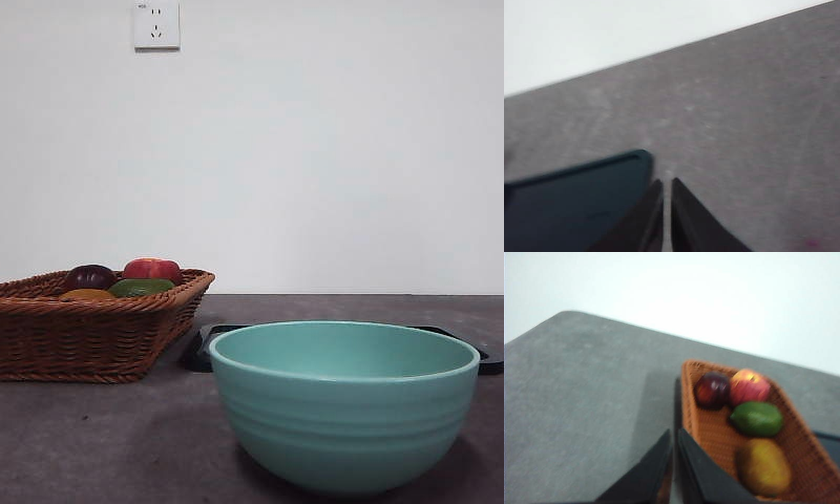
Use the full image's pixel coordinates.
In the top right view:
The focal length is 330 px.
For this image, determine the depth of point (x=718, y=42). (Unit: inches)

roughly 26.4 inches

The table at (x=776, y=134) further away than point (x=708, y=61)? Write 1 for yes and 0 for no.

0

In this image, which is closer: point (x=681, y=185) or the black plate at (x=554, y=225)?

point (x=681, y=185)

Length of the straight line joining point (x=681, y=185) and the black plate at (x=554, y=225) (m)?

roughly 0.294 metres

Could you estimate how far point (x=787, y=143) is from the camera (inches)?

roughly 14.3 inches

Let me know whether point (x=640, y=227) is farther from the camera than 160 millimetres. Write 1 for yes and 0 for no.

0

